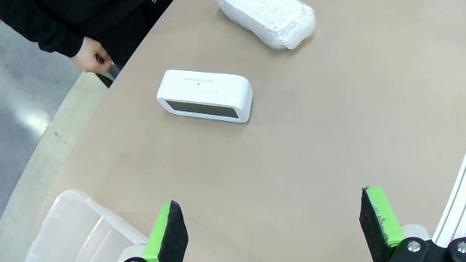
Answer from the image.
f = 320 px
Operator: How long is the plain white unwrapped clock @ 204,95, measured along its longest visible side in cm?
Robot: 13.9
Operator: How far away does the bubble-wrapped clock @ 268,12 sit from the point where this was shot in cm?
Robot: 50.6
Operator: Report the depth value at the plain white unwrapped clock @ 204,95. [cm]
Robot: 45.0
